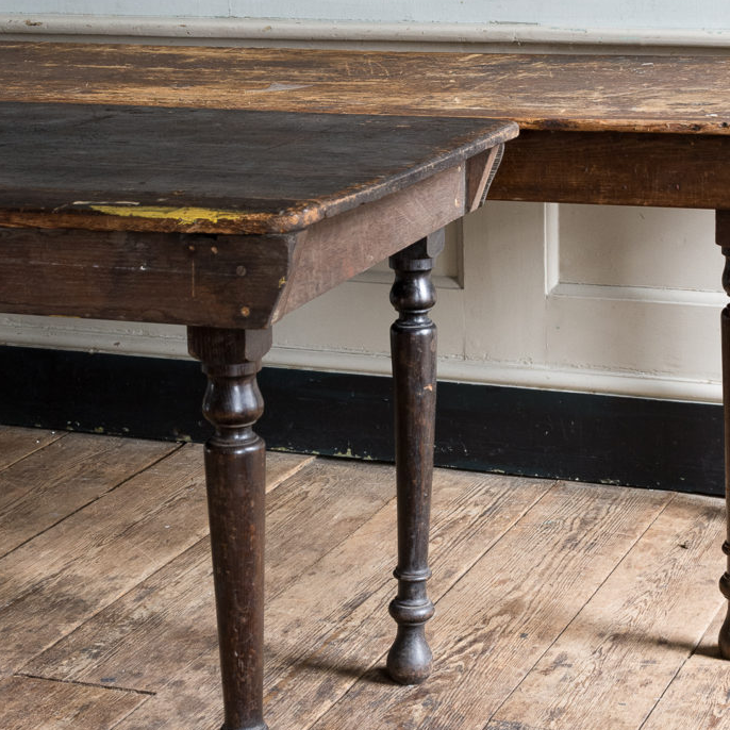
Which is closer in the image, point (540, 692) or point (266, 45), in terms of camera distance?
point (540, 692)

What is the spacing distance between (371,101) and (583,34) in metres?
0.75

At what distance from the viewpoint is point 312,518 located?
2.81 metres

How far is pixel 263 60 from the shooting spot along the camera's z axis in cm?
269

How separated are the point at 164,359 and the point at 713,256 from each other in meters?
1.23

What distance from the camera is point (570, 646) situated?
7.41 feet

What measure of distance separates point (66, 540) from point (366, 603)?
0.64 metres

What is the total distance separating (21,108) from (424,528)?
0.83m

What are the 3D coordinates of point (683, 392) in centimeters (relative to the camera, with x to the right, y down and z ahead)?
(63, 5, 286)

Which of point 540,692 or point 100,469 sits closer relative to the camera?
point 540,692

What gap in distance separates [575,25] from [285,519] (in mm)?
1094

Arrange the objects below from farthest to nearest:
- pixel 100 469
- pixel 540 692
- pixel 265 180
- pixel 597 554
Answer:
pixel 100 469 → pixel 597 554 → pixel 540 692 → pixel 265 180

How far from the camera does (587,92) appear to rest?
222 centimetres

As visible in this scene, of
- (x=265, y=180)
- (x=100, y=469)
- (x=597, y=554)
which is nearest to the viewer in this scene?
(x=265, y=180)

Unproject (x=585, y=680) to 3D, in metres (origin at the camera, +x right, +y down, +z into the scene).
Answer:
(0.33, 0.47, 2.15)

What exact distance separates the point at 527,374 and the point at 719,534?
54 centimetres

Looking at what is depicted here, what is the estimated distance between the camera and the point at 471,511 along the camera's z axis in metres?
2.82

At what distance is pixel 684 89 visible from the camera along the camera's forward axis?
2209 millimetres

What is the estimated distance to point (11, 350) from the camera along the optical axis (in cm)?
339

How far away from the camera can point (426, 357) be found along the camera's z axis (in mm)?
2045

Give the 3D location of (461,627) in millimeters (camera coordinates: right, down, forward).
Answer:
(154, 420, 2329)

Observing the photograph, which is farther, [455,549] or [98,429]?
[98,429]

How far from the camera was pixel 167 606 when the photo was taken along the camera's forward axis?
96.5 inches
